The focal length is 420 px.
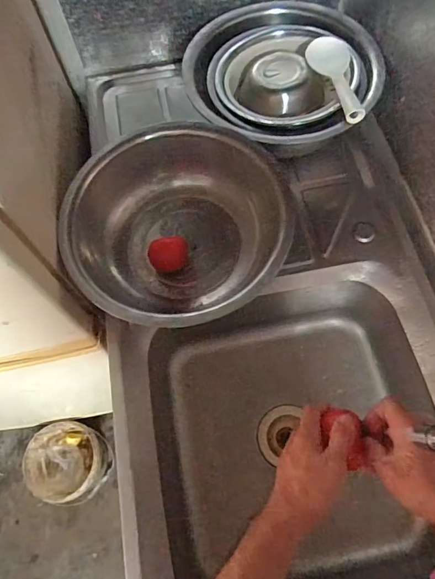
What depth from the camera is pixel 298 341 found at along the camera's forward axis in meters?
0.811

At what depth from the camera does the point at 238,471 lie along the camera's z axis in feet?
2.375

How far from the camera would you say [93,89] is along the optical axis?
85.9cm

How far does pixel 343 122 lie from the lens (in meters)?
0.665

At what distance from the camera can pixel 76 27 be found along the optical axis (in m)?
0.790

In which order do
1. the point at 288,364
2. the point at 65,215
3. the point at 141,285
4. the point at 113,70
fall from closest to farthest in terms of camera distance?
the point at 65,215 < the point at 141,285 < the point at 288,364 < the point at 113,70

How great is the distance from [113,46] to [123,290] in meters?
0.532

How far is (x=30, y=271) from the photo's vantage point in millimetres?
502

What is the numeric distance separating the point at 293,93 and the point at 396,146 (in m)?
0.207

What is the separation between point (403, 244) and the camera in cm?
68.3

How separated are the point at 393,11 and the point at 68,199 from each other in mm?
618

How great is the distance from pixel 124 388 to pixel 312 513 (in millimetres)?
330

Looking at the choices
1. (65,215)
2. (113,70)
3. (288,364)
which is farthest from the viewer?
(113,70)

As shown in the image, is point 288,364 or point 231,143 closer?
point 231,143

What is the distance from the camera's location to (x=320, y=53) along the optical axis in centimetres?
72.5

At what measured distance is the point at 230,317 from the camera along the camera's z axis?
2.697 feet

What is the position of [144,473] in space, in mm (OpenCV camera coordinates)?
(-100, 251, 572)

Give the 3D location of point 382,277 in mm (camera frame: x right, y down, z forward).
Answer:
(266, -20, 675)

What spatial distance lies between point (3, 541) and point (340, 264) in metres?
1.301

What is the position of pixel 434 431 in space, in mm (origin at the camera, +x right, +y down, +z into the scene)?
(187, 123, 362)

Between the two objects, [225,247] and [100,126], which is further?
[100,126]

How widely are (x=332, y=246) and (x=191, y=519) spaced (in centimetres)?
50.1
